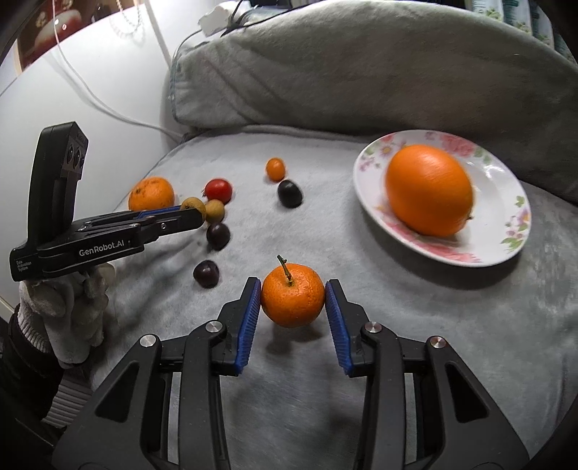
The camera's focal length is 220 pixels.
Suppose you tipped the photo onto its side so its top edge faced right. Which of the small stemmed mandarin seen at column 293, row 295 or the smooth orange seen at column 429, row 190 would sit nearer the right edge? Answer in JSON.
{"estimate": "the smooth orange"}

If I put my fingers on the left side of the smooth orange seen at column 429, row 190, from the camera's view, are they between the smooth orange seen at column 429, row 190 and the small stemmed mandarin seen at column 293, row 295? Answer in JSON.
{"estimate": "yes"}

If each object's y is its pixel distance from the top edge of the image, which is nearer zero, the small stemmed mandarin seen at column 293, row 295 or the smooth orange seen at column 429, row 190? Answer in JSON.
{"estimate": "the smooth orange"}

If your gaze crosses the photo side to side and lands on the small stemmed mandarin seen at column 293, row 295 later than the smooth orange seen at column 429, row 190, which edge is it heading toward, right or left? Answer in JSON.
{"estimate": "left"}

